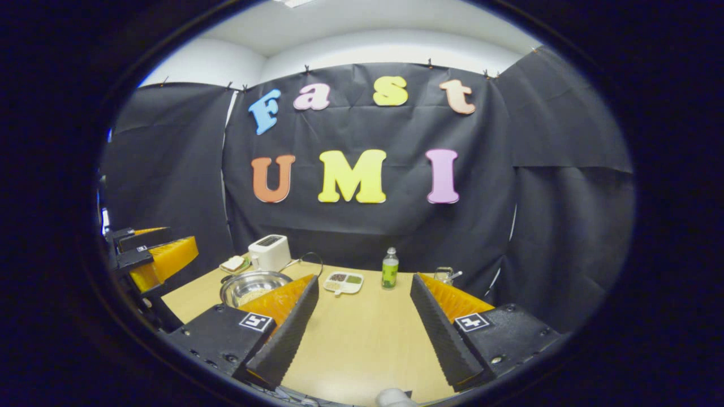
Prompt: Along the optical axis, what's the offset from the point at [295, 289] to the green bottle at [389, 269] (mm)? Roughly is fine. Spell it out.
Response: five hundred forty-nine millimetres

Prompt: Depth ordering question: the point at [387, 160] in front of the point at [381, 288] relative to the camera? Return a boolean.
Response: false

Prompt: Which of these is closer to the viewer: the point at [238, 242] or the point at [224, 236]?
Response: the point at [224, 236]

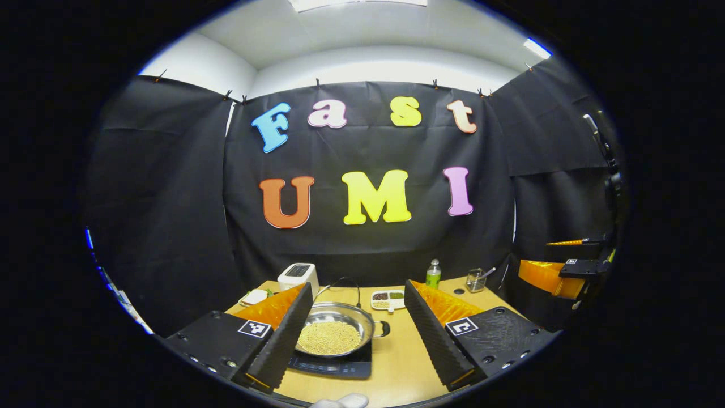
Prompt: Along the optical axis, what's the offset from the steel pot at [335, 331] to the white toaster at [298, 275] (mm)? Roughly is fine. Spell it out.
Response: two hundred thirty millimetres

Prompt: Depth ordering question: the point at [487, 161] in front of the sandwich plate at [254, 297] relative to the camera? Return a boolean.
Response: false

